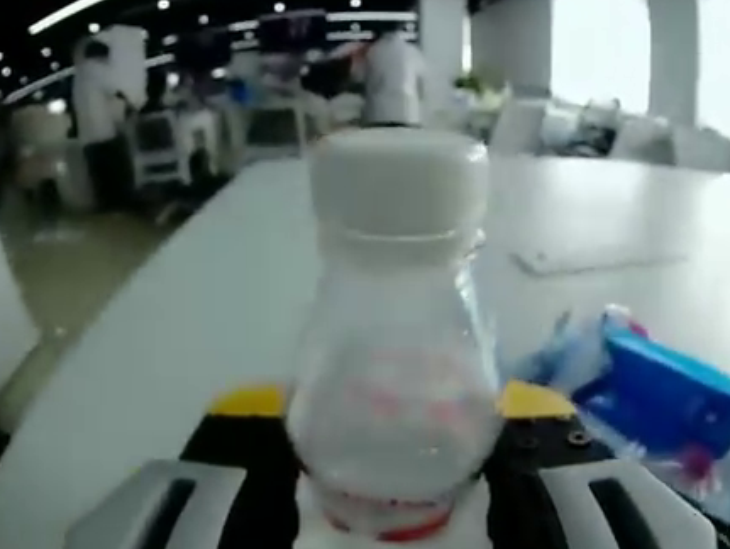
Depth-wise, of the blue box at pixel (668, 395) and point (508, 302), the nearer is the blue box at pixel (668, 395).
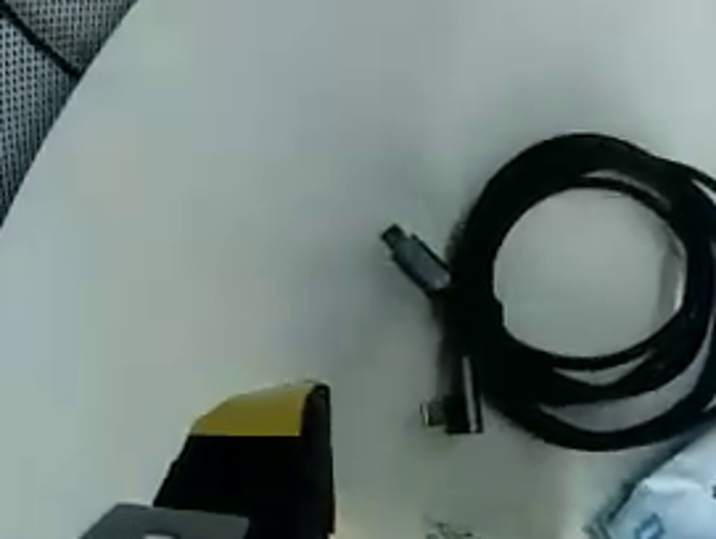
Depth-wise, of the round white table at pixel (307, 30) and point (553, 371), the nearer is point (553, 371).
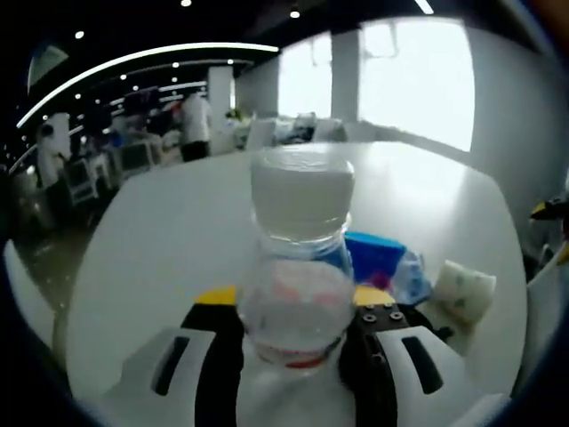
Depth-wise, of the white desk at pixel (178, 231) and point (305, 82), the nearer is the white desk at pixel (178, 231).
